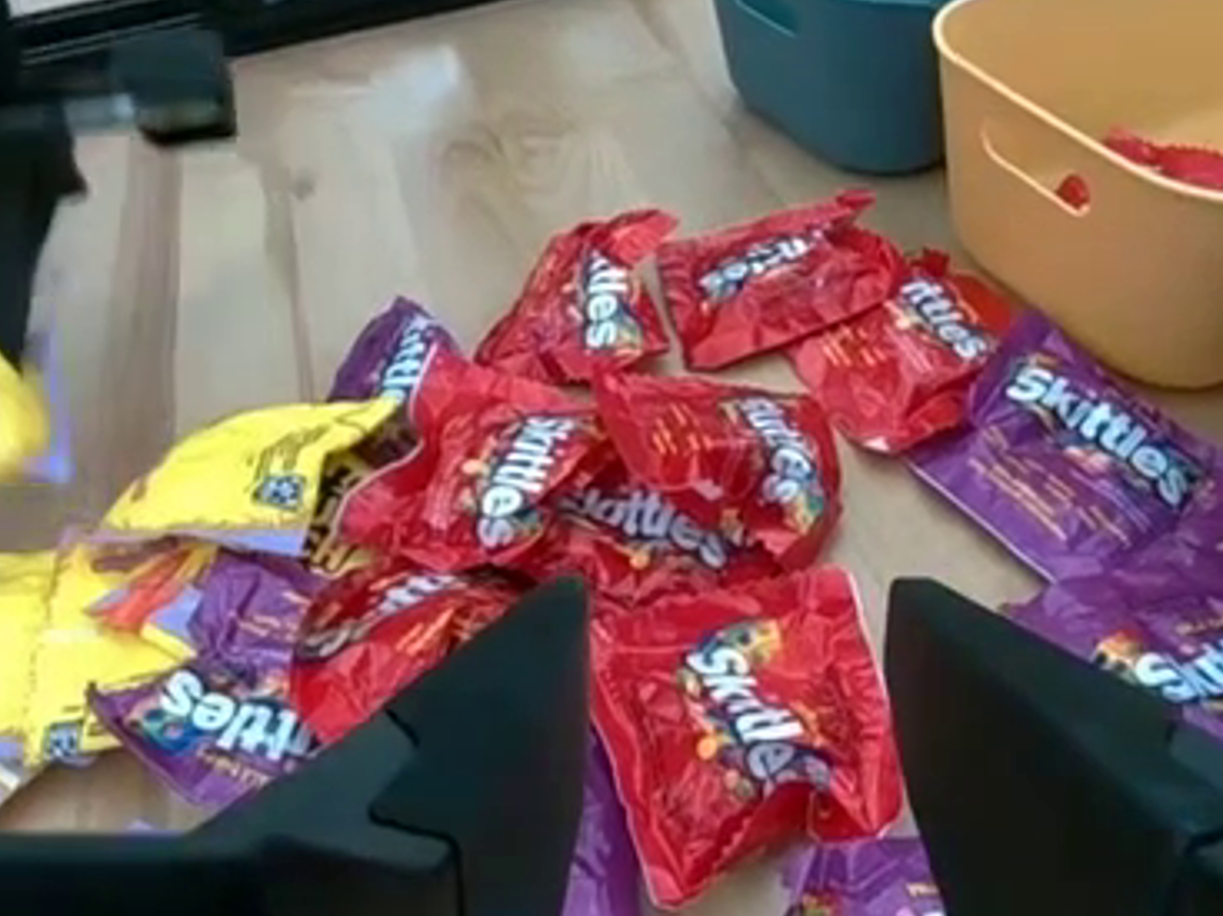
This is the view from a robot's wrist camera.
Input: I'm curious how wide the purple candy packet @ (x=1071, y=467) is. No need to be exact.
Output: Roughly 7 cm.
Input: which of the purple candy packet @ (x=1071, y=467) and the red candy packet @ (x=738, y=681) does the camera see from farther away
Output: The purple candy packet.
